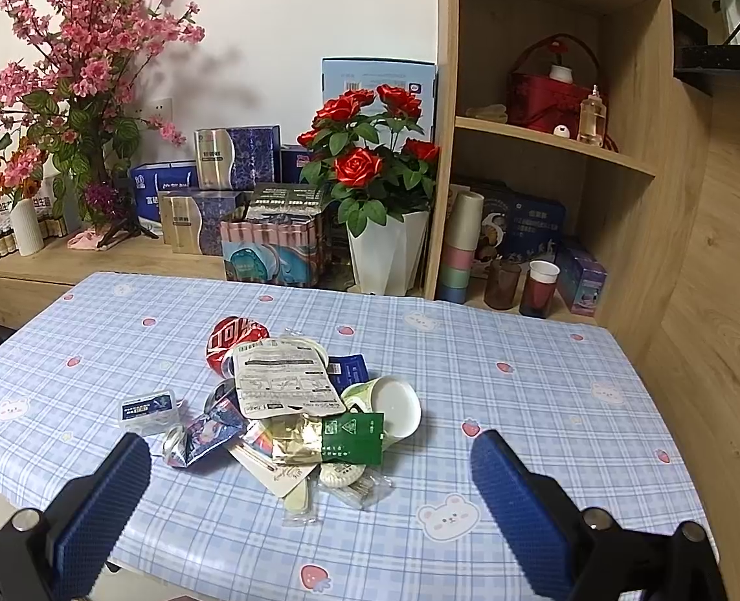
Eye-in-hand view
Query: Need the farther of the surface at x=186, y=150 and the surface at x=324, y=203 from the camera.
Result: surface at x=186, y=150
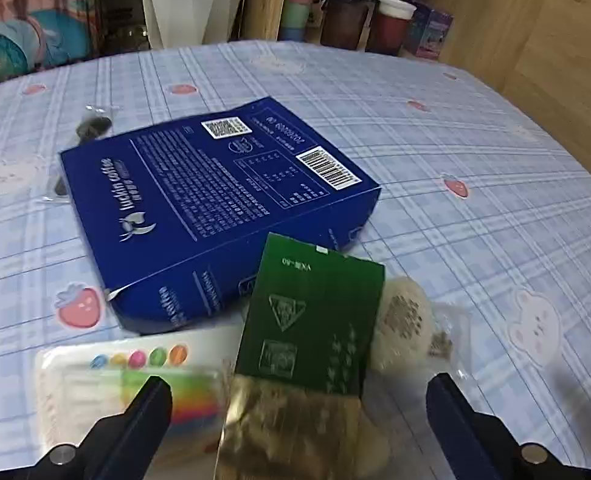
Query: Need the farther of the surface at x=111, y=97 and the surface at x=212, y=350 from the camera.
Result: surface at x=111, y=97
